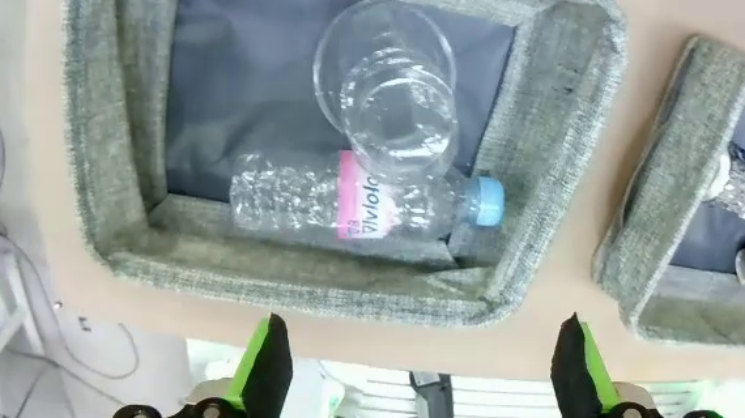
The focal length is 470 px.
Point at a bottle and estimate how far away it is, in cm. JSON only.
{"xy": [286, 193], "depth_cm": 27.1}
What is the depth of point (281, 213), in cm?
27.8
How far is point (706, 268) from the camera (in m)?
0.379
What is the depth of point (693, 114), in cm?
26.4
